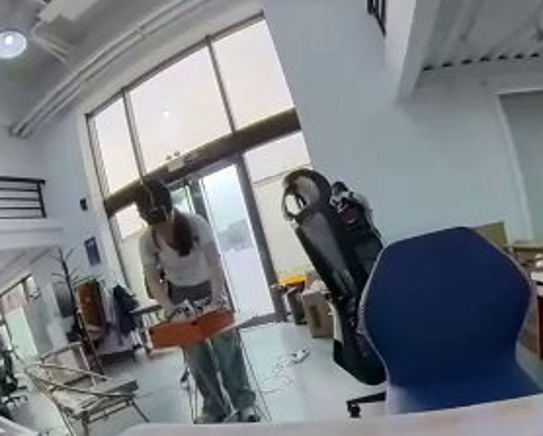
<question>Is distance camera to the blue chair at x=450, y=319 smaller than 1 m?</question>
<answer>yes</answer>
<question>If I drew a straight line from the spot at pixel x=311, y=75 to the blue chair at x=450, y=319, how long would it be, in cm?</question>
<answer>roughly 365.4 cm</answer>
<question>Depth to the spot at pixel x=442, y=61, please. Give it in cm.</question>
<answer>roughly 302.6 cm</answer>
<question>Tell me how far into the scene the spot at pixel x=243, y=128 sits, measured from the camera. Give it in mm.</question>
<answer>roughly 4127 mm</answer>
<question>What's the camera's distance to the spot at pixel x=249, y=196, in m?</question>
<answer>roughly 4.070 m</answer>
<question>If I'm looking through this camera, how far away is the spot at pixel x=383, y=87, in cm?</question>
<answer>roughly 337.4 cm</answer>
